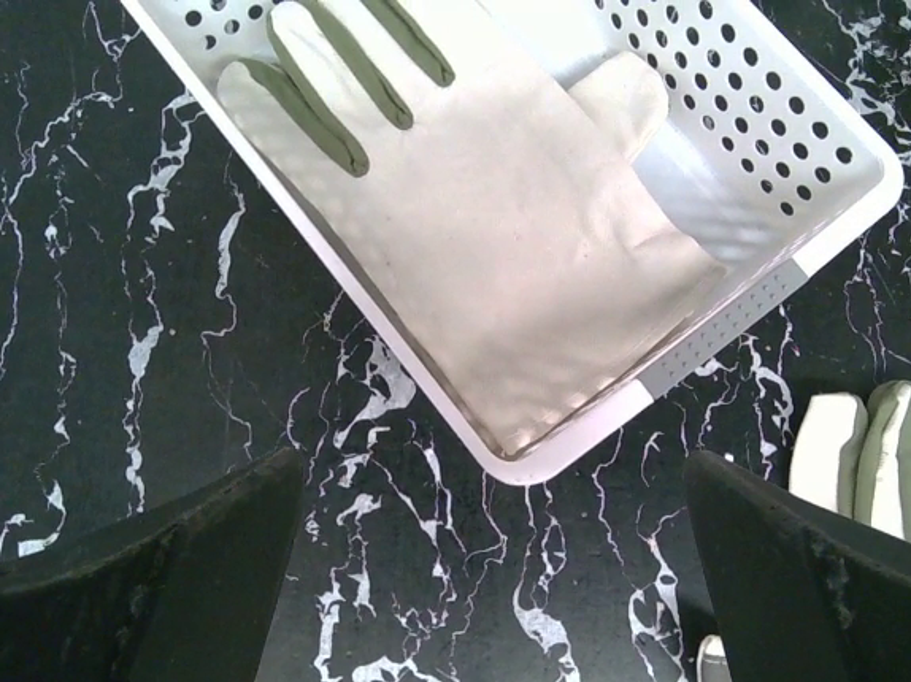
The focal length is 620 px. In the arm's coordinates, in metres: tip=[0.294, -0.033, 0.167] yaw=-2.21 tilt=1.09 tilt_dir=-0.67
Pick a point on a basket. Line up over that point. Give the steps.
Basket: at (540, 460)
Going straight down, the gripper lands at: (479, 493)
Error right in the image ≈ 0.020 m
Error up in the image ≈ 0.009 m
Image right, in the arm's axes = (cos(yaw), sin(yaw)) = (cos(-2.21), sin(-2.21)) = (-0.597, -0.803)
Image up, in the arm's axes = (-sin(yaw), cos(yaw)) = (0.803, -0.597)
Move = error right × image right + error up × image up = 0.020 × (-0.597, -0.803) + 0.009 × (0.803, -0.597) = (-0.005, -0.021) m
Goal = tip + move = (0.294, -0.033) + (-0.005, -0.021) = (0.289, -0.054) m
Distance to move = √((-0.005)² + (-0.021)²) = 0.022 m
Lined up before moving (within 0.02 m)? 0.022 ≥ 0.02, so no
